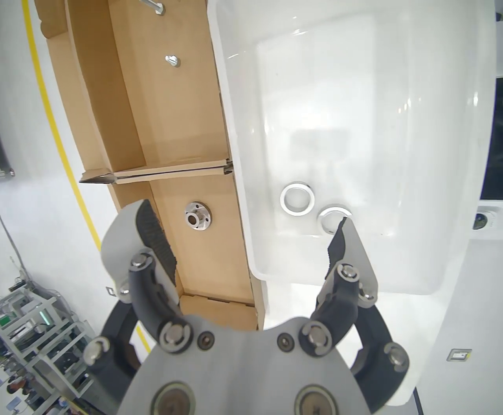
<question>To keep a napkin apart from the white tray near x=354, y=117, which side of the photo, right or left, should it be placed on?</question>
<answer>Left</answer>
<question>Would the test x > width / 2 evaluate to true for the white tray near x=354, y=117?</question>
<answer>Yes</answer>
